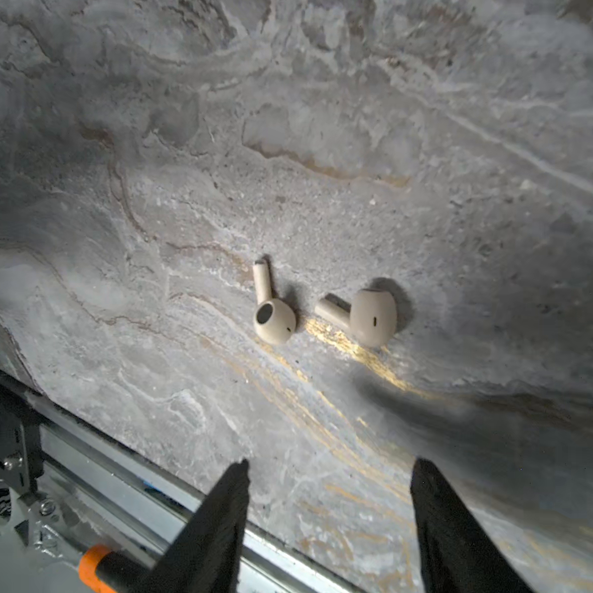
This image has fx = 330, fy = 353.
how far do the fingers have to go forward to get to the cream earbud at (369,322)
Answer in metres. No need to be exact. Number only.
0.03

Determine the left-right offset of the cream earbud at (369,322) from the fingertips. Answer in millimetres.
right by 13

